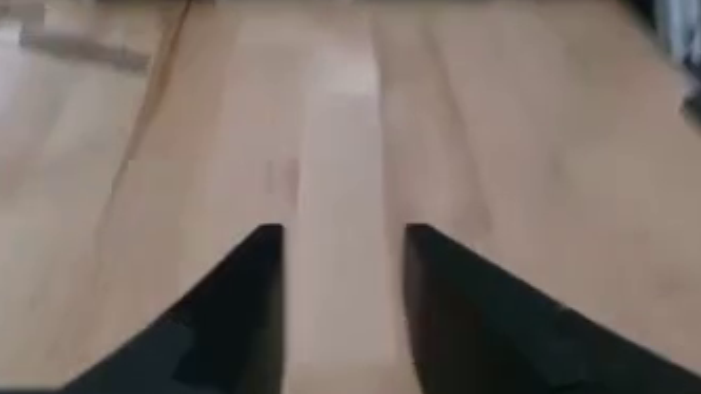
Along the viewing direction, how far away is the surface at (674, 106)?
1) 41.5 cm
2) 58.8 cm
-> 1)
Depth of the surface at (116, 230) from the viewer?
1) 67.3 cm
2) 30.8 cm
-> 2)
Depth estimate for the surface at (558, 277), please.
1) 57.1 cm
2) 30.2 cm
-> 2)
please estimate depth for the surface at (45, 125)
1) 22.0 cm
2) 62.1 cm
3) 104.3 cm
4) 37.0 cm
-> 4)
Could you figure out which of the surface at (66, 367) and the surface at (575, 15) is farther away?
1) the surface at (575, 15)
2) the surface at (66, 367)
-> 1)
